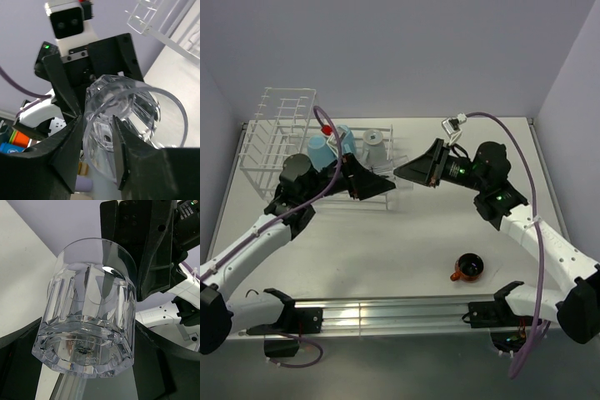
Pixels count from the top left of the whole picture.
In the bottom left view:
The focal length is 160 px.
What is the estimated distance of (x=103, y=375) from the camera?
10.7 centimetres

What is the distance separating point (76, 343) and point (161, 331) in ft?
2.889

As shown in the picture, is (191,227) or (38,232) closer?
(191,227)

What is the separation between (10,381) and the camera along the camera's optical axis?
0.261 feet

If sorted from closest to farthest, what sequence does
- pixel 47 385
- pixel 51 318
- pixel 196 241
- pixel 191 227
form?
pixel 51 318, pixel 191 227, pixel 196 241, pixel 47 385

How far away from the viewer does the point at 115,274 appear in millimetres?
117

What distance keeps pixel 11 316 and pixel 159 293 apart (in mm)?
635

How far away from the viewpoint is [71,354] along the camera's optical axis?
9.8cm

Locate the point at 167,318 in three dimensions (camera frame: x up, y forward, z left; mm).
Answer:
(-56, 496, -203)

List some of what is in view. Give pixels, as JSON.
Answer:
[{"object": "clear faceted glass tumbler", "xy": [91, 308]}]

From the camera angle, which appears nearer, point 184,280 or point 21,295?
point 184,280

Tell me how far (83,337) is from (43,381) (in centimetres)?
39.9

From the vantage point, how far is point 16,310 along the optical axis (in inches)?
17.50

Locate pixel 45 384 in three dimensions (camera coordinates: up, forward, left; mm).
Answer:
(-218, 415, 140)

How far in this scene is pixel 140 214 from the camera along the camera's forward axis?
0.186m

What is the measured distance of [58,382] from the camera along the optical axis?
44.4cm

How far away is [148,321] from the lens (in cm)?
51.1

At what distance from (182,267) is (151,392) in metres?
0.328
